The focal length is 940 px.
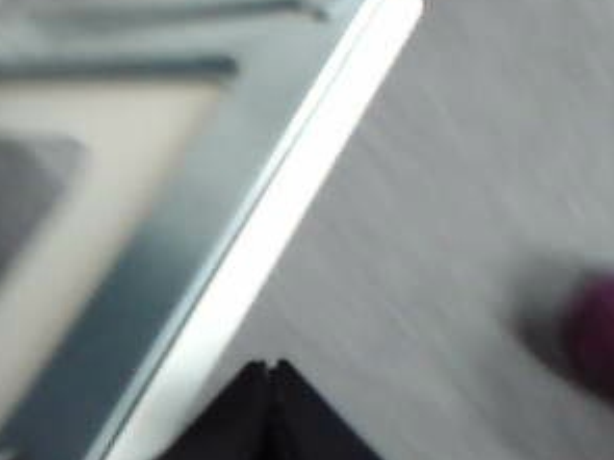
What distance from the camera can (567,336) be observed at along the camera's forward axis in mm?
273

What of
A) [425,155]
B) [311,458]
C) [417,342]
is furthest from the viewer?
[425,155]

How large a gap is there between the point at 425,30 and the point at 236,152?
206 millimetres

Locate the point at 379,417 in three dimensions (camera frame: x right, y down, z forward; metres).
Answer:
(0.020, 0.052, 0.267)

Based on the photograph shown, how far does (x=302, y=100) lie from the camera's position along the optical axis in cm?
13.1

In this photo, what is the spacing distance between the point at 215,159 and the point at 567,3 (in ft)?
0.796

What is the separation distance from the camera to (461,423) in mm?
272

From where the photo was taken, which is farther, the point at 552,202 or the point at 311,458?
the point at 552,202

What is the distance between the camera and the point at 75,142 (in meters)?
0.165

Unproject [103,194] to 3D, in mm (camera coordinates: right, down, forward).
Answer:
(-32, -6, 146)

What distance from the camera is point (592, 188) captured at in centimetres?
31.2

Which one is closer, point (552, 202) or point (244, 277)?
point (244, 277)

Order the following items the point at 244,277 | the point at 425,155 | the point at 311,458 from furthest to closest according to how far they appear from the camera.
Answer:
the point at 425,155 > the point at 244,277 > the point at 311,458

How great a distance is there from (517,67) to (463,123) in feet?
0.105

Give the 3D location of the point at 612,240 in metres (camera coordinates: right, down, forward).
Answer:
(0.097, 0.003, 0.306)

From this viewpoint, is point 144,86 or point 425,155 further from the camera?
point 425,155

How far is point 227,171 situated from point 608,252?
204 mm

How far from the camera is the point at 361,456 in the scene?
102 millimetres

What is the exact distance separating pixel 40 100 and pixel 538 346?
0.168m

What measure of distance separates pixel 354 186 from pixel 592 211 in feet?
0.256

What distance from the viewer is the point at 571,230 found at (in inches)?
11.98

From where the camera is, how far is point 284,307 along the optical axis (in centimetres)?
27.4

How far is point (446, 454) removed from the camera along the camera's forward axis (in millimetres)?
268
